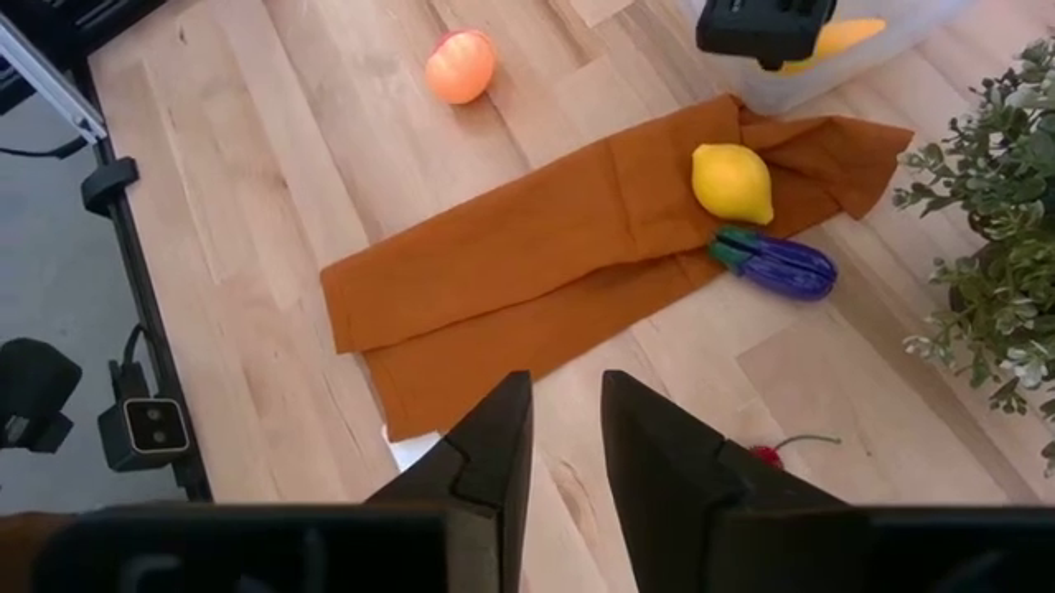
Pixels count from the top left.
The physical width of the round fruit comes out to 46 millimeters.
Straight-line distance, the cloth at pixel (561, 266) to the eggplant at pixel (778, 266): 136 millimeters.
